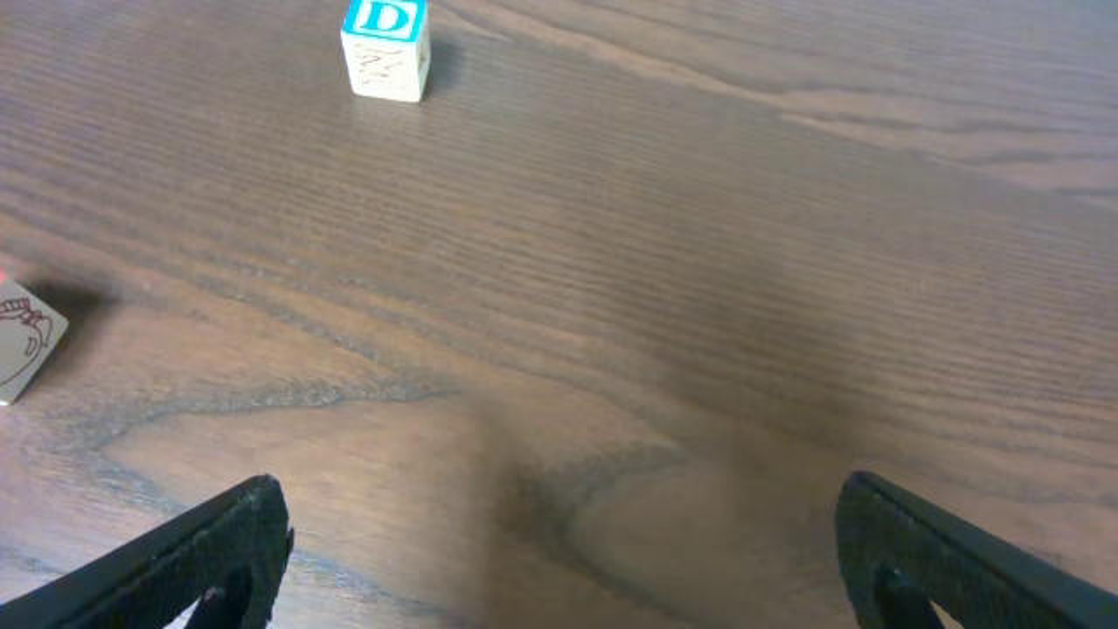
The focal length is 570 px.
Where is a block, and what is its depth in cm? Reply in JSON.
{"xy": [386, 37], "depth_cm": 22.1}
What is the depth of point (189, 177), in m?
0.215
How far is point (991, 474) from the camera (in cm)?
20.3
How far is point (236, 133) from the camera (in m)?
0.227
